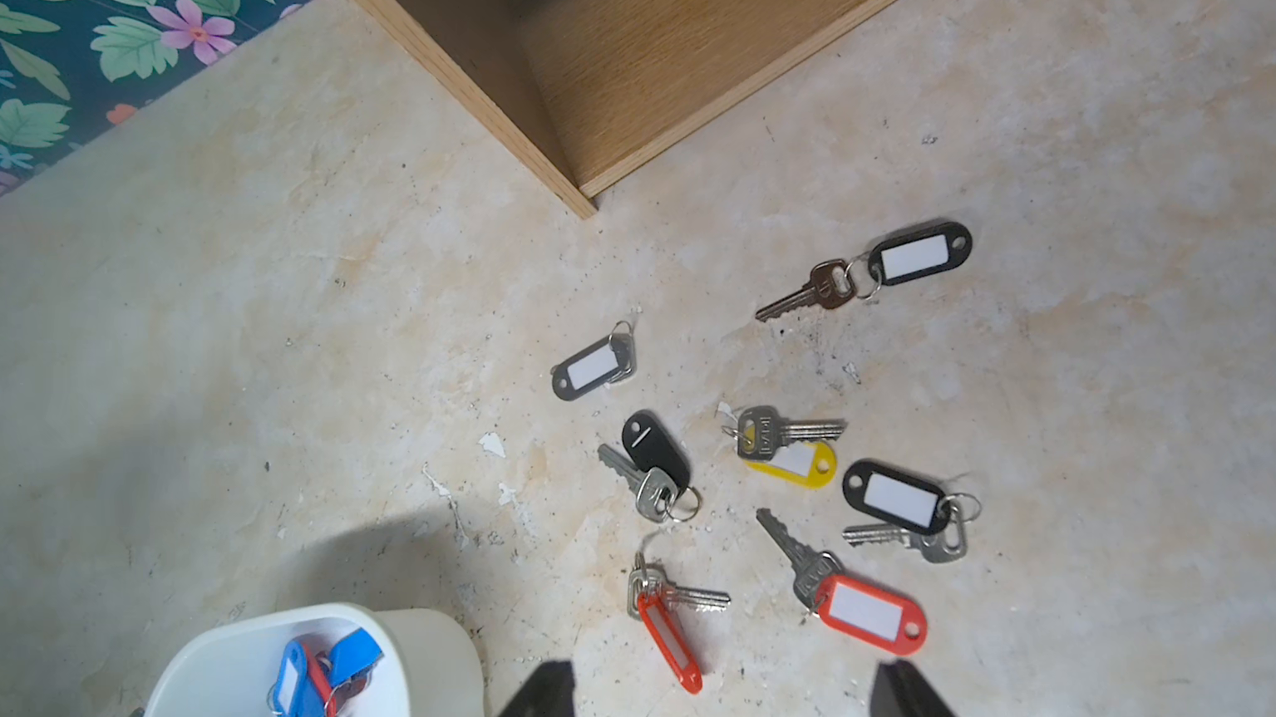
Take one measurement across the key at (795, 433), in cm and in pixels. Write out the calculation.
True span ≈ 5.2 cm
Endpoints: (736, 433), (842, 433)
Span in pixels = 842 - 736 = 106 px
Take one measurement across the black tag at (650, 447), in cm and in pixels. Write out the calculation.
True span ≈ 4.8 cm
Endpoints: (628, 418), (682, 489)
Span in pixels = √((682 - 628)² + (489 - 418)²) = 89 px
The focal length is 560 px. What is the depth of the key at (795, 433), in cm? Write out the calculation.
Distance from the camera = focal length · true span / span in pixels = 560 · 5.2 / 106 = 27.5 cm
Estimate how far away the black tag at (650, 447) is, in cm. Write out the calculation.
Distance from the camera = focal length · true span / span in pixels = 560 · 4.8 / 89 = 30.2 cm
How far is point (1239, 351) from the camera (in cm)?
23.4
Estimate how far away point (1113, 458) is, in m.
0.239
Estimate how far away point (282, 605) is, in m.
0.352
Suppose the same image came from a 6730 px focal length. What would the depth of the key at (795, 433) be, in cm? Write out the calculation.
Distance from the camera = focal length · true span / span in pixels = 6730 · 5.2 / 106 = 330.2 cm
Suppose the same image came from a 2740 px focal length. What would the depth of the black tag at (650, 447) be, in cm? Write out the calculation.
Distance from the camera = focal length · true span / span in pixels = 2740 · 4.8 / 89 = 147.8 cm
